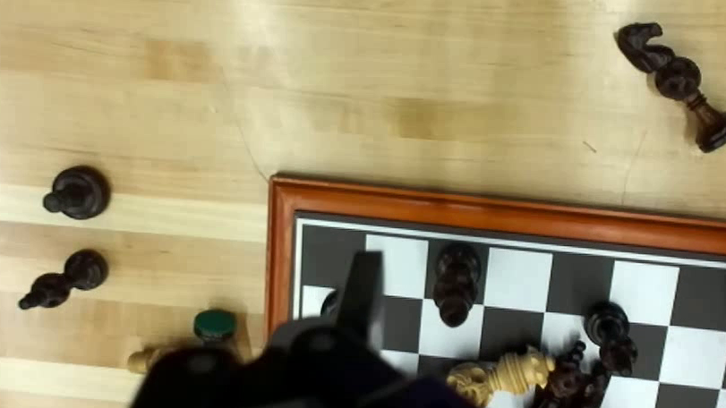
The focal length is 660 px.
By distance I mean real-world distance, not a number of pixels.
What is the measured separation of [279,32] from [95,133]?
0.467 feet

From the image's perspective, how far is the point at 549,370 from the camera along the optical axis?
1.317 ft

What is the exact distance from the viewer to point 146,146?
453 millimetres

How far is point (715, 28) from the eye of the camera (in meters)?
0.372

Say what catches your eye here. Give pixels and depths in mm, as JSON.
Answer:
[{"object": "chess board", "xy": [566, 217], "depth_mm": 398}, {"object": "white king", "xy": [503, 377], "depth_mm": 403}, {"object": "light-wood table", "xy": [409, 63], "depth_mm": 409}]

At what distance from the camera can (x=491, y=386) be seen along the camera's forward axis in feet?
1.328

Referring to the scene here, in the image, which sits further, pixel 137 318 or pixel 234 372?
pixel 137 318

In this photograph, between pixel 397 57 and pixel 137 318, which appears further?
pixel 137 318

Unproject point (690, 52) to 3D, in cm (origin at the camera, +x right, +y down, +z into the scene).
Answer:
(19.9, -9.2, 37.8)

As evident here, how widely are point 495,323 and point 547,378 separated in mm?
48

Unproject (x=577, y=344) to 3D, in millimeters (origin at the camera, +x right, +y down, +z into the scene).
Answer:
(136, 89, 402)

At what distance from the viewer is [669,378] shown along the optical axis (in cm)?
40.5

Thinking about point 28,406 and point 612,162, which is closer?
point 612,162

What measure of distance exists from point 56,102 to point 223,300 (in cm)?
16.9

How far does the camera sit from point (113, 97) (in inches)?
17.77

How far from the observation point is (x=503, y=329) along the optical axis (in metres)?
0.418

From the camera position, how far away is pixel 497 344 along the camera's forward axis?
0.421 m

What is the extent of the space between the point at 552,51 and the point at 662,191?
113mm
